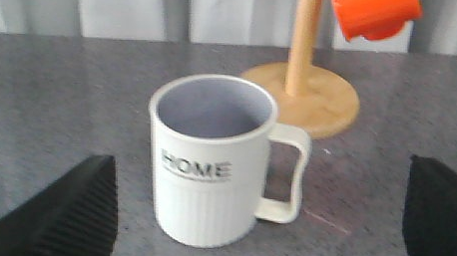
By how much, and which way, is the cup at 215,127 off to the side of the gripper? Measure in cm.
Left: 4.0 centimetres

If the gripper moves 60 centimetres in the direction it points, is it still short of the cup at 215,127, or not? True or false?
False

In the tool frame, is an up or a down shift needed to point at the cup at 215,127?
Down

